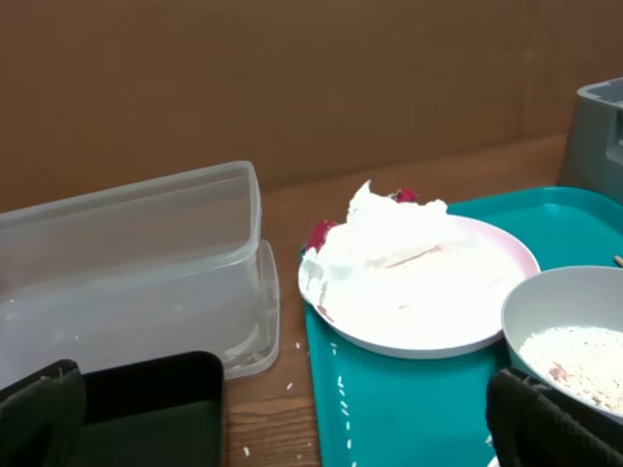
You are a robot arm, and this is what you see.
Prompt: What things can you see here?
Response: Clear plastic containers, a teal tray, a white plate with crumpled white material and some red bits, a bowl of pale bits, a grey container and dark gripper parts.

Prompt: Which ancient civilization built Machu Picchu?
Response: The Inca

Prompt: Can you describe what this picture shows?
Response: A robot's or gripper's view of a wooden surface with clear plastic containers on the left and a teal tray on the right, where a plate with crumpled white material sits near a bowl of pale bits.

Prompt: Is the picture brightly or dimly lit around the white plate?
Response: Brightly lit, nearly washed out

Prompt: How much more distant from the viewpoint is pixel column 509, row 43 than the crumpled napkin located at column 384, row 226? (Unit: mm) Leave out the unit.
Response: 165

